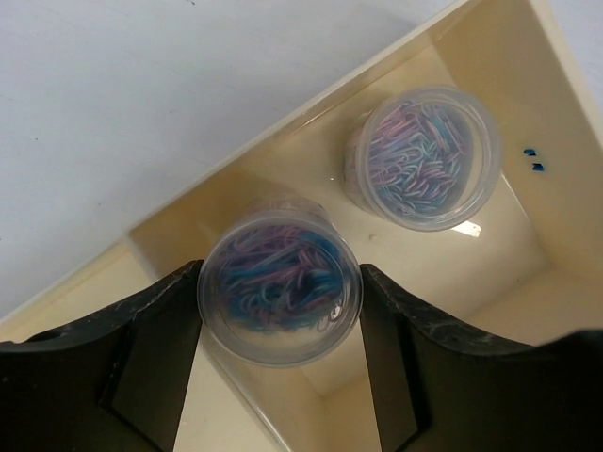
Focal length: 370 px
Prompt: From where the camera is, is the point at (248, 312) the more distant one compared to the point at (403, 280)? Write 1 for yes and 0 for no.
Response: 0

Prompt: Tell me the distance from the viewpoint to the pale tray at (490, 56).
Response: 150 mm.

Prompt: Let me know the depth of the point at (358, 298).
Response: 132 mm.

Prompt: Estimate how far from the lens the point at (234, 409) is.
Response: 233 mm.

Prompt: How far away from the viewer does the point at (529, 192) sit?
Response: 185 mm.

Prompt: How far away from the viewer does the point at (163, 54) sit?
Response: 197 mm.

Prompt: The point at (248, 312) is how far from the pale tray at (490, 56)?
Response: 141 mm.

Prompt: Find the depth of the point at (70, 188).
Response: 212 mm.

